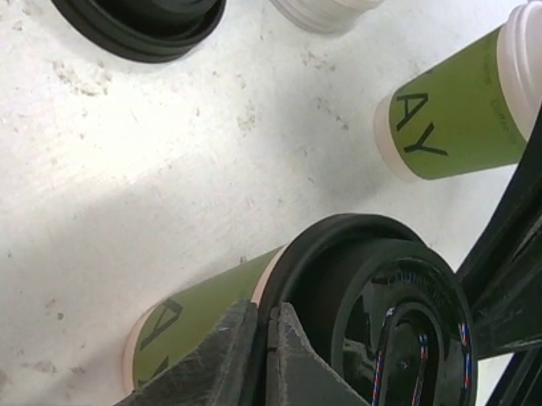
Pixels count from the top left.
The distance from the camera to pixel (x=278, y=332) is 11.7 centimetres.
The vector from pixel (x=278, y=332) to pixel (x=153, y=400) has a length of 4.1 centimetres.
Relative to the camera, pixel (x=210, y=267) sits at a depth of 27.4 centimetres.
